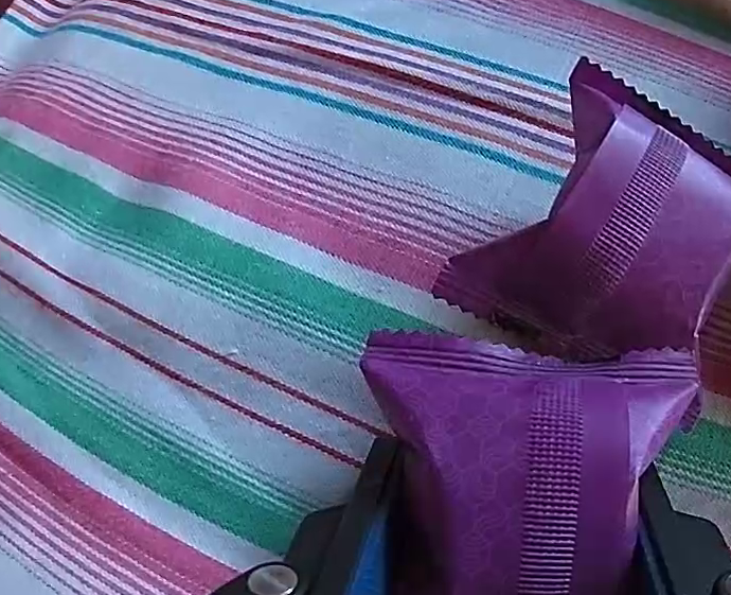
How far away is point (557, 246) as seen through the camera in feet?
0.358

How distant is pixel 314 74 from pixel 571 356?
0.103m

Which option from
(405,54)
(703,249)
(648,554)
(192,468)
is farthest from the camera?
(405,54)

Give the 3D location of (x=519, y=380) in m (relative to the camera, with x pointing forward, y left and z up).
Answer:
(0.093, -0.022, -0.012)

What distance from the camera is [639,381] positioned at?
0.093m

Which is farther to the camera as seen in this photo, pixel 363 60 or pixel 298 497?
pixel 363 60

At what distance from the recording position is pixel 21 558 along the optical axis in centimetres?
12.1

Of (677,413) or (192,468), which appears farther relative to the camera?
(192,468)

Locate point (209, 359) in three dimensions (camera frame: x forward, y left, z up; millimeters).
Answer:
(137, 34, -13)

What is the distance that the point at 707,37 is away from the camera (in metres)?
0.167

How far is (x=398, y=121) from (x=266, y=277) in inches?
2.06

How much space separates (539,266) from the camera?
11.2cm

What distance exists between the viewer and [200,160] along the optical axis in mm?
161

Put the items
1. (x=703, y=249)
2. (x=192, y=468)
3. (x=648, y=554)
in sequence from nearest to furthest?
(x=648, y=554)
(x=703, y=249)
(x=192, y=468)

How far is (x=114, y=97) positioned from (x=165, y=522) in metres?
0.120

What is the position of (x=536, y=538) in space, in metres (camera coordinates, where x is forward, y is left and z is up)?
(0.085, -0.023, -0.034)

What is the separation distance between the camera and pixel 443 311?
137 mm

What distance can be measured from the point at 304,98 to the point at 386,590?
12.4 cm

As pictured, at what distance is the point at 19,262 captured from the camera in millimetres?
153

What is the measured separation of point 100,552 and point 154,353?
45 mm

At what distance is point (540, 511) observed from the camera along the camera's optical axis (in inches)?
3.36

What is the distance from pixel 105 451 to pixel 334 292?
6.1 cm

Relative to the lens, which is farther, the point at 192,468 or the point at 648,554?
the point at 192,468
